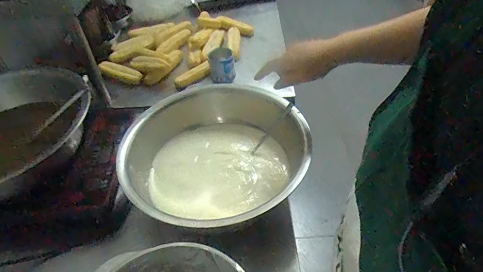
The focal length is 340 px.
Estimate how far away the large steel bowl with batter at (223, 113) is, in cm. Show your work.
Opposite edges: (116, 155), (312, 155)
Real span ≈ 35.4 cm
Span in the image = 312 − 116 = 196 px
Depth = focal length × real span ÷ span in the image = 340 × 35.4 ÷ 196 = 61.4 cm
